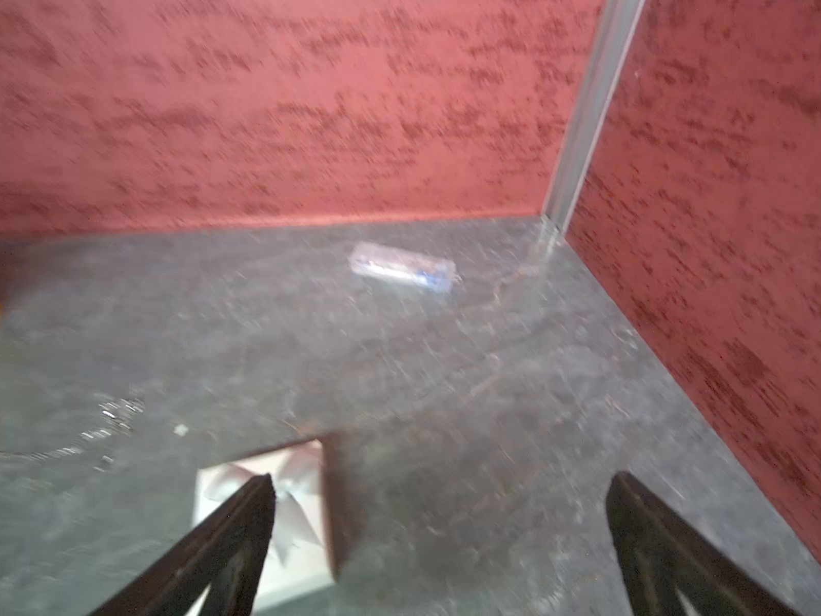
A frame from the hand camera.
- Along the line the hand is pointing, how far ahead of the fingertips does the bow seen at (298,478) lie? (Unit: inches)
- 3.2 in.
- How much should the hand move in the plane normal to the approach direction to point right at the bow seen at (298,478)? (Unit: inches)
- Left: 3.3 in / down: 3.8 in.
